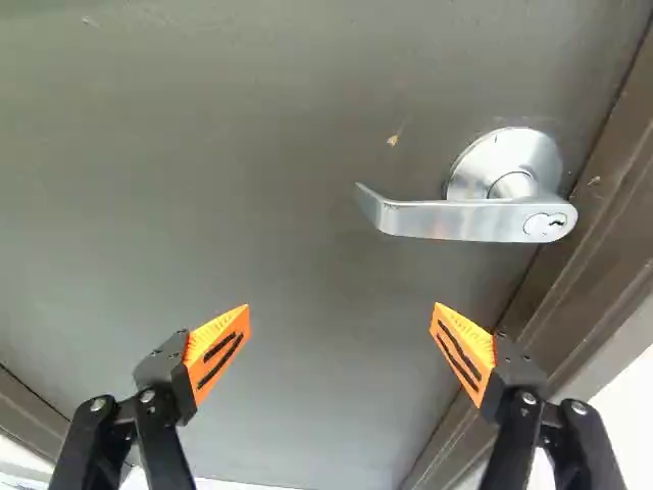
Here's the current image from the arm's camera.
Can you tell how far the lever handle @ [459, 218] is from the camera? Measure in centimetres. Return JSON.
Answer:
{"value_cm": 15.1}
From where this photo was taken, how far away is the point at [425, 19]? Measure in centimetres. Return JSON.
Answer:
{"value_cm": 14.9}
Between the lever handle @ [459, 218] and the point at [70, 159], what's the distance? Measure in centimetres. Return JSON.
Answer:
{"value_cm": 33.6}
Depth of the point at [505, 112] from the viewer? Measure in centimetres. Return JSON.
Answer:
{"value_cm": 17.3}
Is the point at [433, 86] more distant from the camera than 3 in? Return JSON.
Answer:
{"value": true}
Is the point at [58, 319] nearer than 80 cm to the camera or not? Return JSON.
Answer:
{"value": true}
